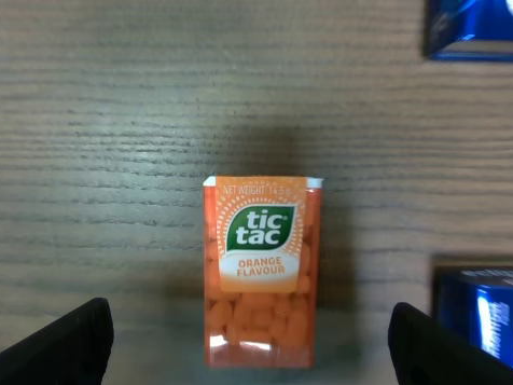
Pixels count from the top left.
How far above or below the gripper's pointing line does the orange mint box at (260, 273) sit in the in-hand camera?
12 mm up

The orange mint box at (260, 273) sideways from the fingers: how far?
4 mm right

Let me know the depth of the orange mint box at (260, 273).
97 mm

